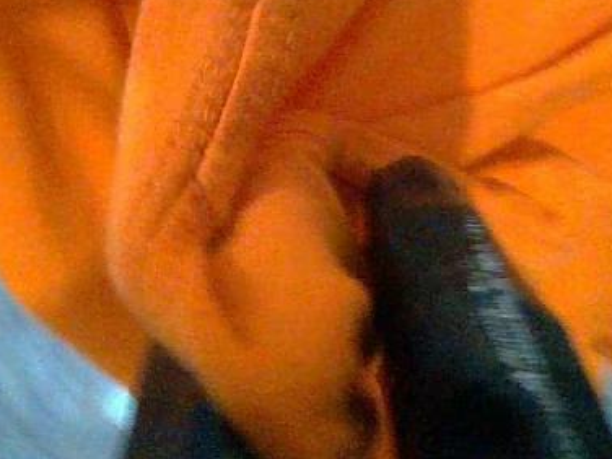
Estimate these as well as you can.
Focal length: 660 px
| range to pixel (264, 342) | 6.2 centimeters |
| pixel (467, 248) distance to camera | 6.4 centimeters |
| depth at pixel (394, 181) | 7.3 centimeters |
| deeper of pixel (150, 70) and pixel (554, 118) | pixel (554, 118) |
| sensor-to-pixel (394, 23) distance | 9.4 centimeters |
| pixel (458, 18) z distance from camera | 9.9 centimeters |
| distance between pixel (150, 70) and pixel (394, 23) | 4.4 centimeters |
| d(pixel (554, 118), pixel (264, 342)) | 7.0 centimeters |
